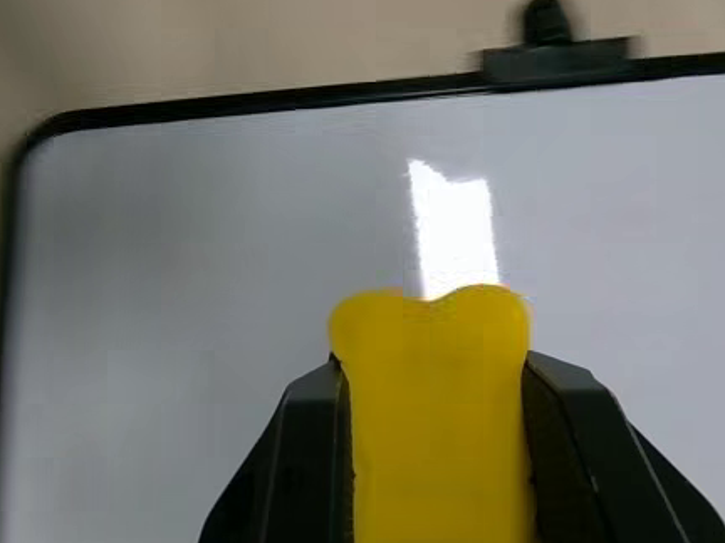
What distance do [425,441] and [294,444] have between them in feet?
0.072

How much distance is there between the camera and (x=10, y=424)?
13.0 centimetres

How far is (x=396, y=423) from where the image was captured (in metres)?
0.090

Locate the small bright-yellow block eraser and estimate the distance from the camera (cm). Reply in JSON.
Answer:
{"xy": [437, 491], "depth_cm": 8.5}

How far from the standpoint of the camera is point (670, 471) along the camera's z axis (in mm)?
69

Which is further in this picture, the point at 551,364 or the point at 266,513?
the point at 551,364

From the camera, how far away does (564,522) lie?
2.83 inches

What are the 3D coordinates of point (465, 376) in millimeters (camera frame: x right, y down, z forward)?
(15, 15, 93)

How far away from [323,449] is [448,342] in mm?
29

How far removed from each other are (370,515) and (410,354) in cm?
2.3

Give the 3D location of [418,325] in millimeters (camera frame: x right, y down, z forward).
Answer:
(8, 8, 97)

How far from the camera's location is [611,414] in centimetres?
7.7

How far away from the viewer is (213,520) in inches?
2.63

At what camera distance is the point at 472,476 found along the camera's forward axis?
0.086 metres

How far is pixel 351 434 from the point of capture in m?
0.089

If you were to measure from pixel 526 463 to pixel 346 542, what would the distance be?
3.3 centimetres
